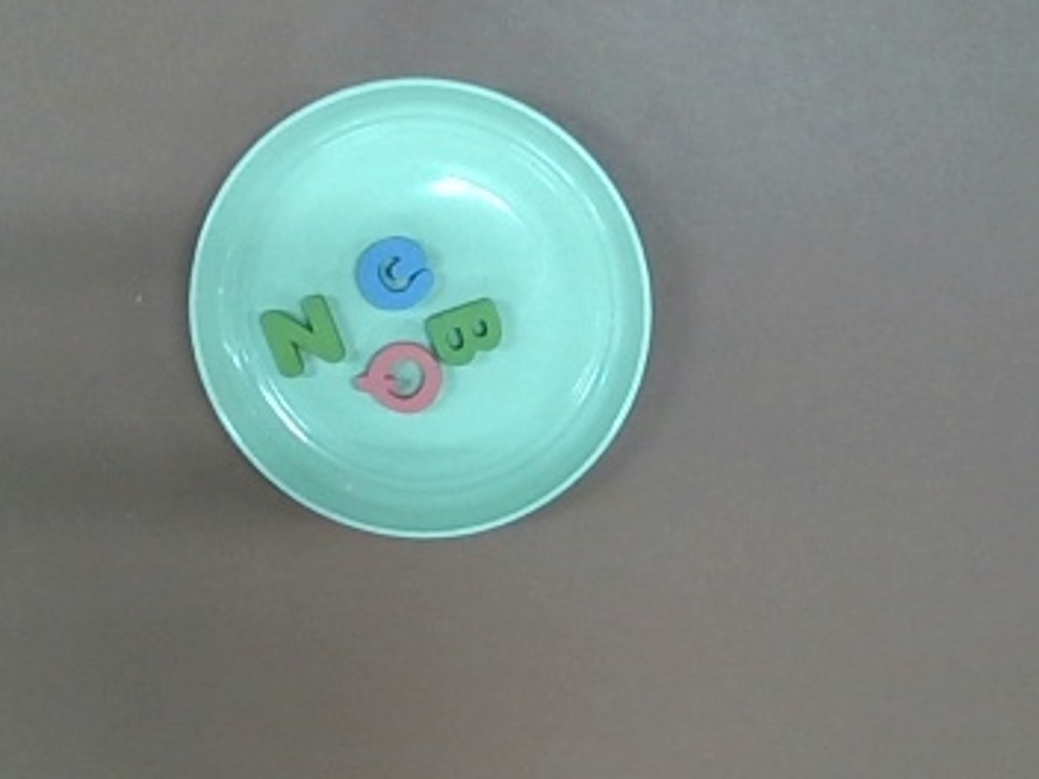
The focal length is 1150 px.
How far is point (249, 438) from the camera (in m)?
0.51
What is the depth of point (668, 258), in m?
0.51
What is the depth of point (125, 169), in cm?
49.7
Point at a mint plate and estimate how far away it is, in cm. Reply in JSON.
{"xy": [246, 393], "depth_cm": 50.9}
